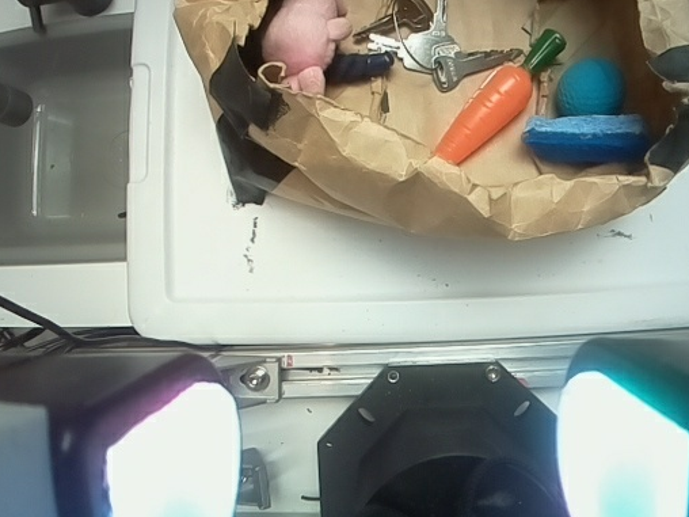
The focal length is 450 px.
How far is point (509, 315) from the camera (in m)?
0.29
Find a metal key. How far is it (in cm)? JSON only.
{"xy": [449, 67], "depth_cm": 30.6}
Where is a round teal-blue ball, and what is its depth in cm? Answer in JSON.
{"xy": [590, 87], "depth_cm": 26.9}
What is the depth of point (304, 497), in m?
0.28
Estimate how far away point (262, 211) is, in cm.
29.4
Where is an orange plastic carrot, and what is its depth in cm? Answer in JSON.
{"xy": [503, 97], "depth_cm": 28.3}
